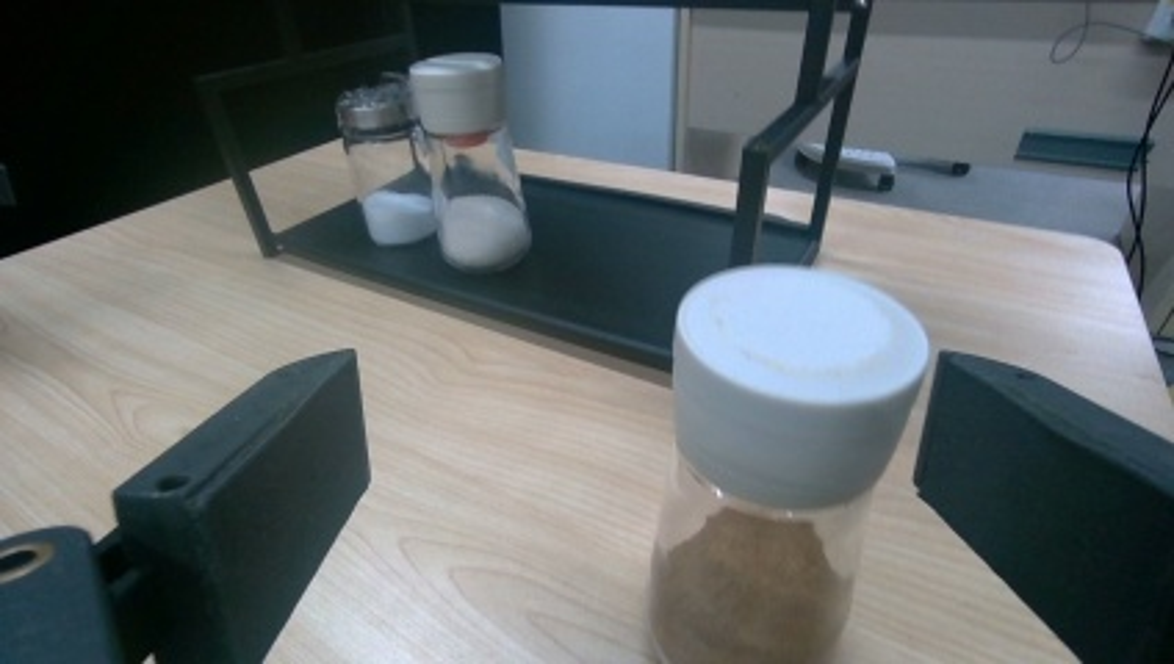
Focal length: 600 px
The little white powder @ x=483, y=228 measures 0.061 meters across.
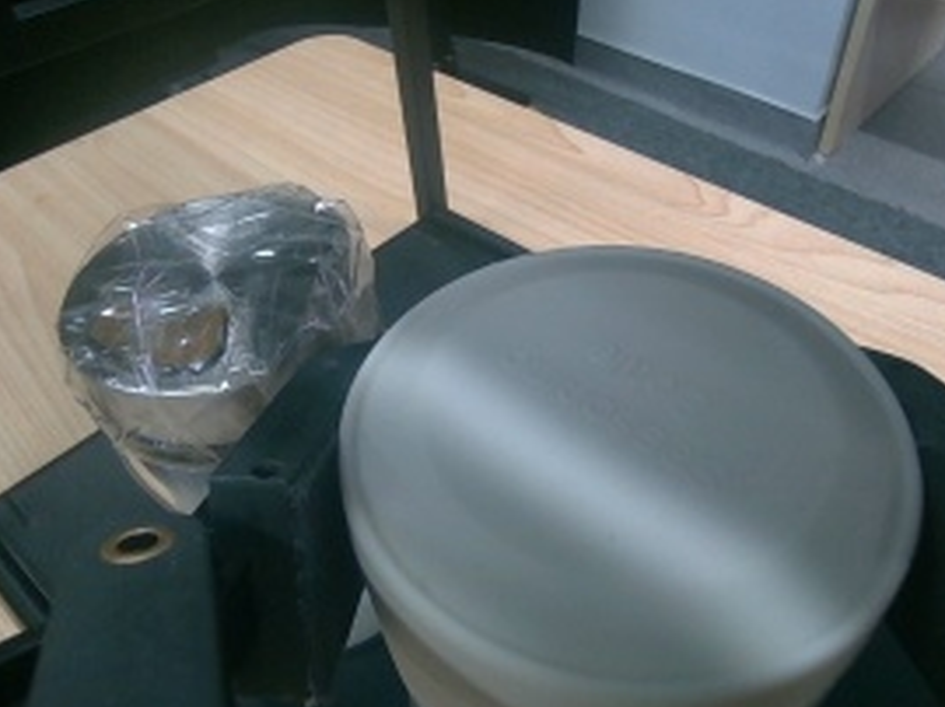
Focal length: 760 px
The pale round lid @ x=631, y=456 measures 0.058 meters across.
